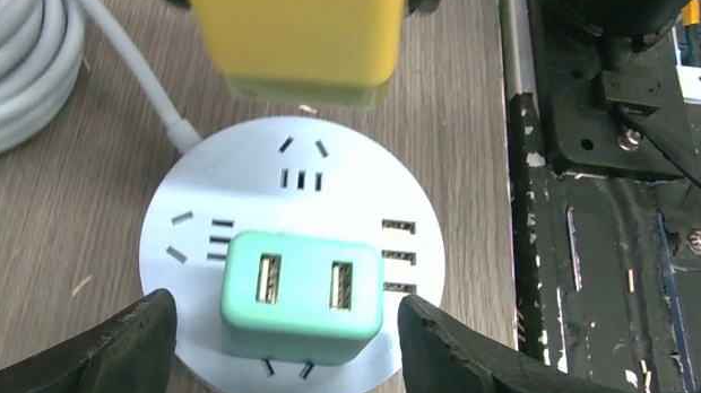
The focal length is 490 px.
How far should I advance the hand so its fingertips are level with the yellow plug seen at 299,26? Looks like 0.2 inches.
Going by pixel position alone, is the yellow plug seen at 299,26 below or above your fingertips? The yellow plug seen at 299,26 appears above the fingertips in the picture.
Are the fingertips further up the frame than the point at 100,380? Yes.
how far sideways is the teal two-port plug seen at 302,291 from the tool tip Maybe 0.2 inches right.
